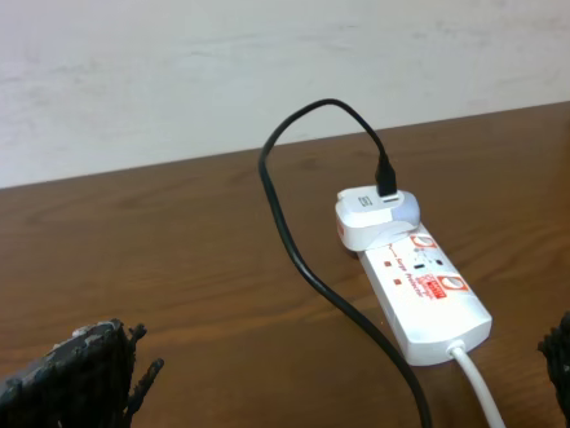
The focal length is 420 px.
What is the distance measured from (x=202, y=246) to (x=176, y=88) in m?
0.25

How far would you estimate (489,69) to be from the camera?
0.60 m

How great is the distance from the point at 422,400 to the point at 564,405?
19.1cm

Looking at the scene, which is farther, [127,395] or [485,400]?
[485,400]

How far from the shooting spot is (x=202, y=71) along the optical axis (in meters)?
0.56

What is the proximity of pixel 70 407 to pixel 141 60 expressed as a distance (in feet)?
1.76

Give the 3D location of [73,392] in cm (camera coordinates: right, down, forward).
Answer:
(-3.8, 3.2, 8.1)

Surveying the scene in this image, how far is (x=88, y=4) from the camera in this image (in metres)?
0.51

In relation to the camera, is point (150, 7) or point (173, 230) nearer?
point (173, 230)

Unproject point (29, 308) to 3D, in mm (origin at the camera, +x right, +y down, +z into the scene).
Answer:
(-220, 82, 391)

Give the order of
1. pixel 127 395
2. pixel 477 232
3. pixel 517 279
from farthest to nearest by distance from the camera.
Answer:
pixel 477 232 → pixel 517 279 → pixel 127 395

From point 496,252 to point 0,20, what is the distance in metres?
0.59

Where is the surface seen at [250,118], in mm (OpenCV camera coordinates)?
(-48, -135, 600)

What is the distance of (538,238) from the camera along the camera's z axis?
36.4 cm

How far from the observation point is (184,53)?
0.55 m

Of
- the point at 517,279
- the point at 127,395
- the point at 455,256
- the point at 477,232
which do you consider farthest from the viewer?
the point at 477,232

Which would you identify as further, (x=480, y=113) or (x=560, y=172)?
(x=480, y=113)

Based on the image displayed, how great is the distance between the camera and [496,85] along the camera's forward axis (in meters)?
0.61

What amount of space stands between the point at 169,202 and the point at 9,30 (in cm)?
27.0

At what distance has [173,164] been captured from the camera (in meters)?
0.61

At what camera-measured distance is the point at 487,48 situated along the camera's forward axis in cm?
58.2

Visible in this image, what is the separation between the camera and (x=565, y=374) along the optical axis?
0.08m

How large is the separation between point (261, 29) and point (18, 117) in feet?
1.08
